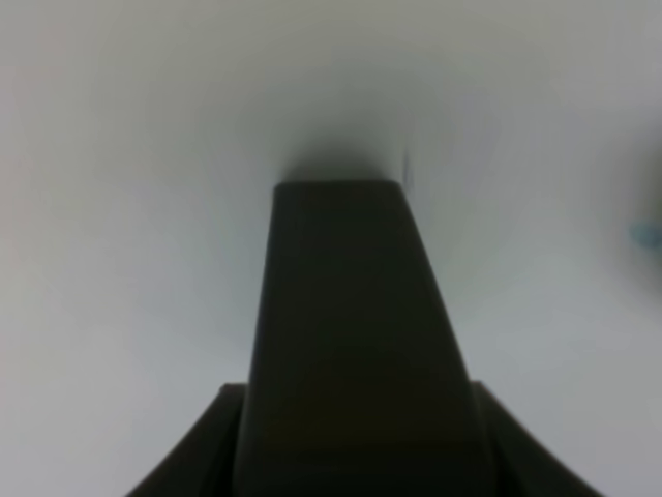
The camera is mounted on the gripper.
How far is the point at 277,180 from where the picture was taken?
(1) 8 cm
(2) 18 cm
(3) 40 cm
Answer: 2
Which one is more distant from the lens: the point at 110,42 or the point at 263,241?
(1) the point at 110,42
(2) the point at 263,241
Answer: 2
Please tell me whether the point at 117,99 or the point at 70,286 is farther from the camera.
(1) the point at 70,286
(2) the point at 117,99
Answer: 1
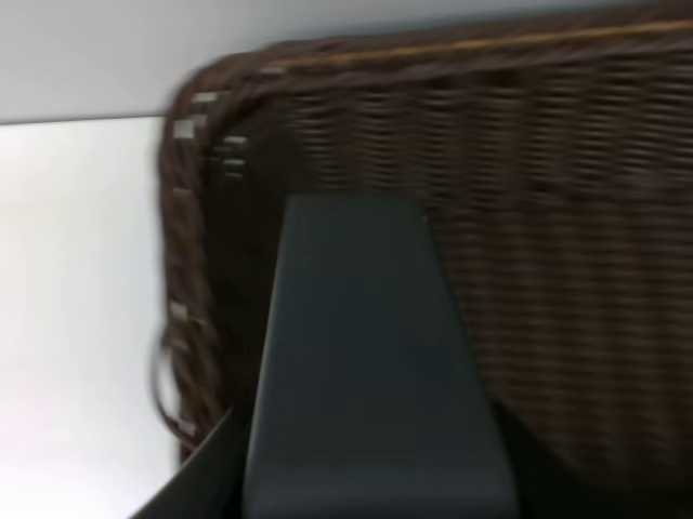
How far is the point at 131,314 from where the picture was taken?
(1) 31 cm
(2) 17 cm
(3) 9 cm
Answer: 1
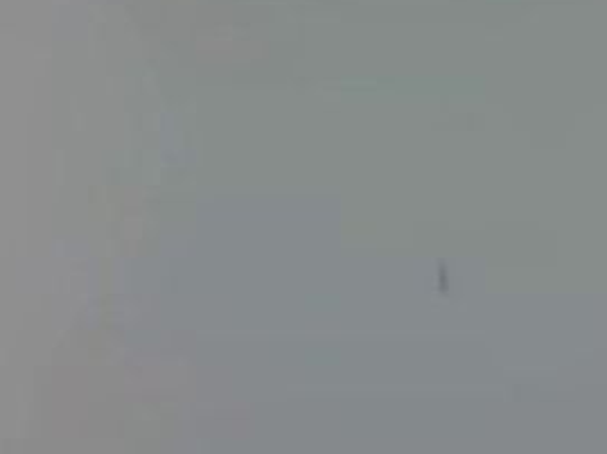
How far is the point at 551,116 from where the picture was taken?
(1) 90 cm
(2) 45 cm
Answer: 2
